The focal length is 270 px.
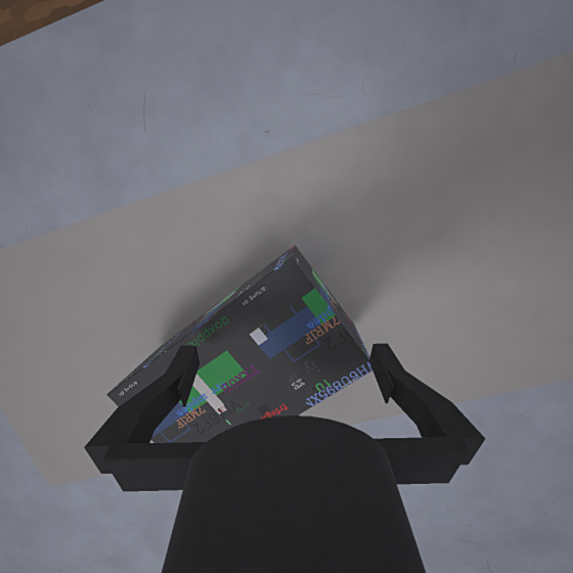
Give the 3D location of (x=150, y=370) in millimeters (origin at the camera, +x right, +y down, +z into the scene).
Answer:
(-88, 55, 176)

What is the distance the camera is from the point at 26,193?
226 millimetres

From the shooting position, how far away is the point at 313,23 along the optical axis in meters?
0.186

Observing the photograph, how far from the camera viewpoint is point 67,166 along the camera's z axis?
8.61 inches

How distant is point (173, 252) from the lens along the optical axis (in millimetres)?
230

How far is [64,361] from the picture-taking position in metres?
0.262

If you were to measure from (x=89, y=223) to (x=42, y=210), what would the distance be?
0.136ft

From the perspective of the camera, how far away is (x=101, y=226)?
0.748 ft

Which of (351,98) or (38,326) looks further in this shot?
(38,326)

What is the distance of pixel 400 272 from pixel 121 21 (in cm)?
27.5

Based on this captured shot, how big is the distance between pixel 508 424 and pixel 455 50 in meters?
0.309

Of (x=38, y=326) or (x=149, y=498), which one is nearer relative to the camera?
(x=38, y=326)

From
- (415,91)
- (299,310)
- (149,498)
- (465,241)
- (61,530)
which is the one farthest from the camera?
(61,530)

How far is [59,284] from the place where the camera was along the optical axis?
243 mm

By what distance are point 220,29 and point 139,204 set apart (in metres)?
0.138

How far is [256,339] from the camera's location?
0.546 feet

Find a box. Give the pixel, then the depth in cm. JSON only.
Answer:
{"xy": [258, 354], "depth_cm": 16.9}

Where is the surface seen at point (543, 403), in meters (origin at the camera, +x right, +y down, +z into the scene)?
(0.231, 0.105, 0.245)
